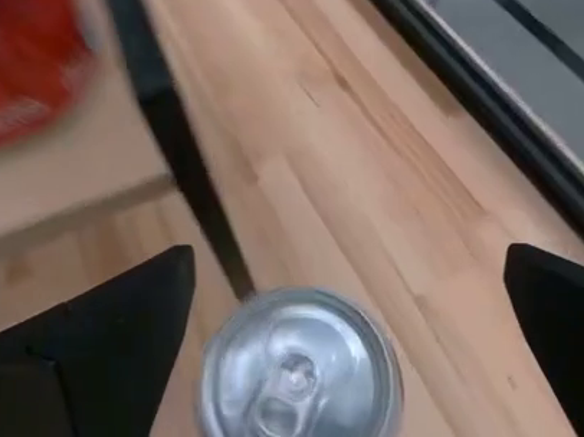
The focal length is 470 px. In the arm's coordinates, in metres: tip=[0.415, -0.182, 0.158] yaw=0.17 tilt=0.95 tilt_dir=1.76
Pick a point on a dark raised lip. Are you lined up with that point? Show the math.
Dark raised lip: pixel (166, 121)
Going straight down, the gripper lands at: (337, 386)
Error right in the picture ≈ -0.049 m
Error up in the picture ≈ 0.036 m
Picture right, in the arm's axes = (cos(yaw), sin(yaw)) = (cos(0.17), sin(0.17)) = (0.986, 0.169)
Picture up, in the arm's axes = (-sin(yaw), cos(yaw)) = (-0.169, 0.986)
Move = error right × picture right + error up × picture up = -0.049 × (0.986, 0.169) + 0.036 × (-0.169, 0.986) = (-0.054, 0.027) m
Target = tip + move = (0.415, -0.182) + (-0.054, 0.027) = (0.361, -0.155) m
Distance to move = √((-0.054)² + 0.027²) = 0.060 m
Lined up (within 0.02 m)? 0.060 ≥ 0.02, so no
